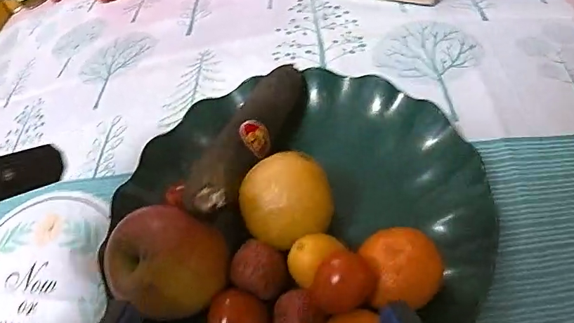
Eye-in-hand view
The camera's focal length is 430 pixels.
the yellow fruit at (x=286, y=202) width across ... 5.0cm
